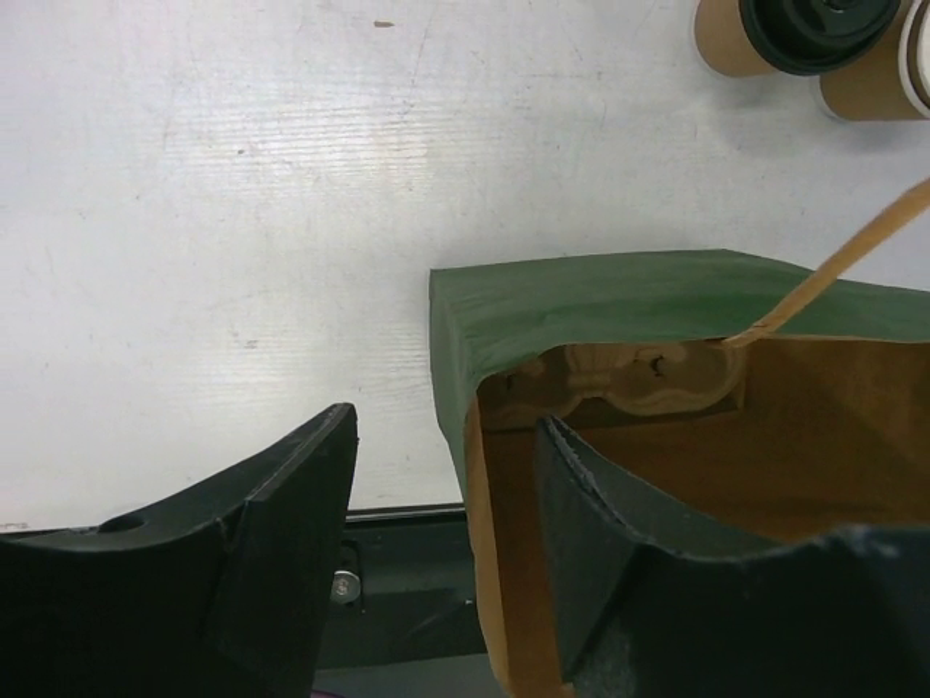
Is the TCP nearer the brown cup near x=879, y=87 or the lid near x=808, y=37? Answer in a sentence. The lid sits closer.
